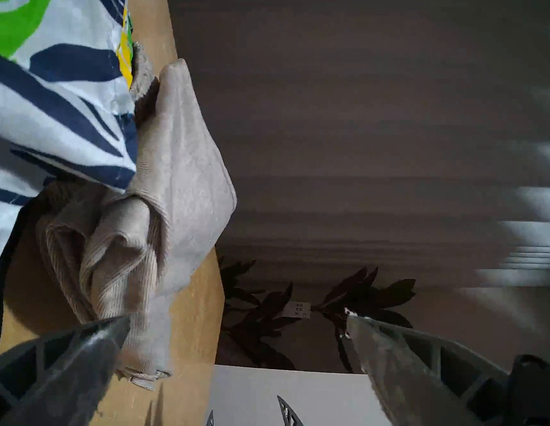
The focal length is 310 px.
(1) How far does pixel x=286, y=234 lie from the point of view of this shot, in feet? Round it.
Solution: 5 feet.
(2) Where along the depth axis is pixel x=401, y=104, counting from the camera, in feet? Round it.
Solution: 3 feet.
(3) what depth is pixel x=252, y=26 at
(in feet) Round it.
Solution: 3 feet.
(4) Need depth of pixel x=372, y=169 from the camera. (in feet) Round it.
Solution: 4 feet.
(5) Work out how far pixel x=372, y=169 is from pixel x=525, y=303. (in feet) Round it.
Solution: 5 feet.
